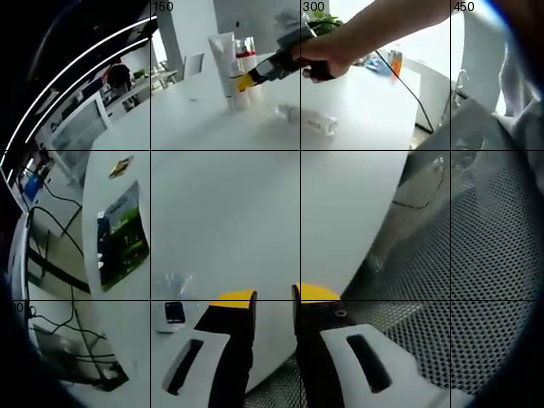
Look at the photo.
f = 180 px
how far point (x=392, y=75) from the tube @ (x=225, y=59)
0.913 metres

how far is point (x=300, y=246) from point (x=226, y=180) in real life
0.127 metres

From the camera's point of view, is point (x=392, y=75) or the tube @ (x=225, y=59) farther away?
point (x=392, y=75)

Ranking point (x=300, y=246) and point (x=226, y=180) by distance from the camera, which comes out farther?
point (x=226, y=180)

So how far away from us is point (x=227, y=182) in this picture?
0.225 metres

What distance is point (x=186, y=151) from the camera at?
0.281 metres

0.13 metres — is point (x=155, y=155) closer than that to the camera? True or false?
false

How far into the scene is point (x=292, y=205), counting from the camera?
0.196 metres

